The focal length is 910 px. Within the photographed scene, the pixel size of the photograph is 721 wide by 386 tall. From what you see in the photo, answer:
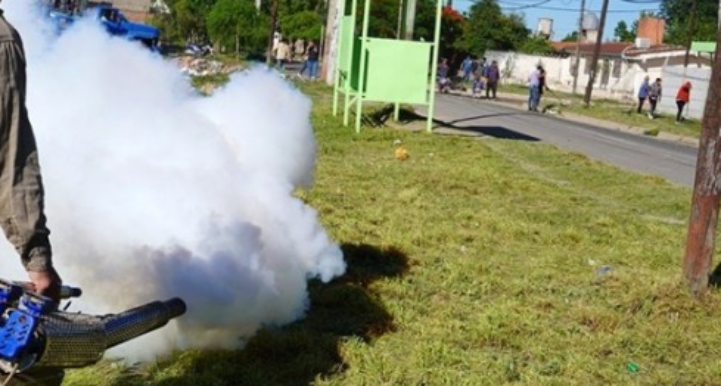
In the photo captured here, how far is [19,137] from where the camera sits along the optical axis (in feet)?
8.60

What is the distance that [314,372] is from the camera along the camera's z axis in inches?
180

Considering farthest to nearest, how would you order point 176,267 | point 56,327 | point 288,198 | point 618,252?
point 618,252, point 288,198, point 176,267, point 56,327

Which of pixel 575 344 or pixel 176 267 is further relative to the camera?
pixel 575 344

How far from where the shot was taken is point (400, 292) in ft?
19.9

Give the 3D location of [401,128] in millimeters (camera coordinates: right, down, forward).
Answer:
(748, -1168, 16547)

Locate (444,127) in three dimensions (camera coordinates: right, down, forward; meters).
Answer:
(1.71, -1.34, 18.59)

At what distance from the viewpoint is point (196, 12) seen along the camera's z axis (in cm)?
6078

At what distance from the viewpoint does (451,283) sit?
6.41 meters

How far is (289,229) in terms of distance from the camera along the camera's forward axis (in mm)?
4910

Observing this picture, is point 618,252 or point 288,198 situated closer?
point 288,198

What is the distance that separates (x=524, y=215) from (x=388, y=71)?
6.38 meters

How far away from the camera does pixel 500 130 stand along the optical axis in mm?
20485

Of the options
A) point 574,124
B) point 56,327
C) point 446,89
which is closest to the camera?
point 56,327

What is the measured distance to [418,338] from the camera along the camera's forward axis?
5.21 m

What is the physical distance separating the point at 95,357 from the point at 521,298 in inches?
155

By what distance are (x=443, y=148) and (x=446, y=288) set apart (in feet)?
25.8

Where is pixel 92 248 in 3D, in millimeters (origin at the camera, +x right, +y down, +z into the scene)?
(-1152, 237, 3887)

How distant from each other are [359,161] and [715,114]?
617 centimetres

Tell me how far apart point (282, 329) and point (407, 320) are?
32.4 inches

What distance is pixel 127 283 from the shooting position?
395cm

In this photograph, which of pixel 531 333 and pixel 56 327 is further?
pixel 531 333

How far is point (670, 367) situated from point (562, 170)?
8.53 meters
